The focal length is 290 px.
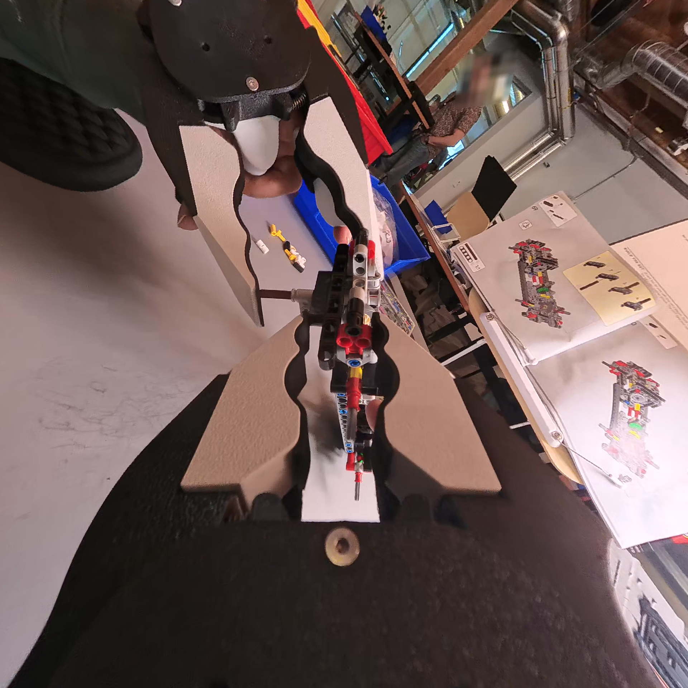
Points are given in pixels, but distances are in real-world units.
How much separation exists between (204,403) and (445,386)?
0.237 feet

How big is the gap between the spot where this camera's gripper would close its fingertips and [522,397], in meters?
0.396

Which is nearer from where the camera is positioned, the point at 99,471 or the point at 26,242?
the point at 99,471

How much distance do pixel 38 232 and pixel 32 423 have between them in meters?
0.129

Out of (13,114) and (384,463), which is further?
(13,114)

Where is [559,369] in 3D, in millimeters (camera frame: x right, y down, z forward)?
(310, 36, 416)

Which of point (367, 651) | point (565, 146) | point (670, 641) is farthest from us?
point (565, 146)

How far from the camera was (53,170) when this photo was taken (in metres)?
0.206

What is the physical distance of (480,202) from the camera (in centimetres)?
194.0

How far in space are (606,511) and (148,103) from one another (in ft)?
1.911

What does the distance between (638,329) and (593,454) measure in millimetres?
191

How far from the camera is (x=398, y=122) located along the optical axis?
10.239 ft

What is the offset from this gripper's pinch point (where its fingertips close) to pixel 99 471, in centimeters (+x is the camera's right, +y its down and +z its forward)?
(-13.5, 8.5, 0.6)

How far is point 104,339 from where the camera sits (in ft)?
0.624

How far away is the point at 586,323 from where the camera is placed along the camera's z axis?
0.414 metres

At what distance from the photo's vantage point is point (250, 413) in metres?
0.080

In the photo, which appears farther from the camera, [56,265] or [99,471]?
[56,265]

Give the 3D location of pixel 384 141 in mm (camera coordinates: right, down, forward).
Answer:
(110, -545, 778)

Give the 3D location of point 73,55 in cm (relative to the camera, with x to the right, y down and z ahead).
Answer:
(-15.0, -16.0, 16.1)

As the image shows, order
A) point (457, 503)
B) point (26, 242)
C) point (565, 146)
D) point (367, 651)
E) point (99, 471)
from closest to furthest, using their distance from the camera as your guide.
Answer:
1. point (367, 651)
2. point (457, 503)
3. point (99, 471)
4. point (26, 242)
5. point (565, 146)

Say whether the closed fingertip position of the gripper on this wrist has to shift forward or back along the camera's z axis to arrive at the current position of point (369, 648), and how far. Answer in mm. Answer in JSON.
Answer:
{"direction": "back", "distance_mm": 113}

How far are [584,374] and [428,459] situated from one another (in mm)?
463

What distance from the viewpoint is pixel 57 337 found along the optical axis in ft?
0.566

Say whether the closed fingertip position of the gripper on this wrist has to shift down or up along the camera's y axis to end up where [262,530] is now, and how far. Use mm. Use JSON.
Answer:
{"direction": "down", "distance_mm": 48}

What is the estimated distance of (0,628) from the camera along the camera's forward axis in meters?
0.115

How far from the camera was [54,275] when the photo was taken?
18.7 cm

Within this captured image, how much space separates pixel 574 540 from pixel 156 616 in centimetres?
7.1
